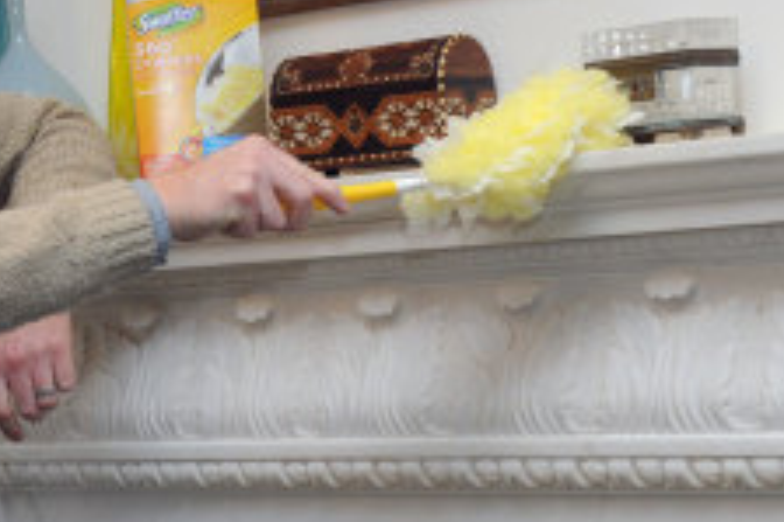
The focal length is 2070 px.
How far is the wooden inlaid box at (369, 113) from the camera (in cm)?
197.1
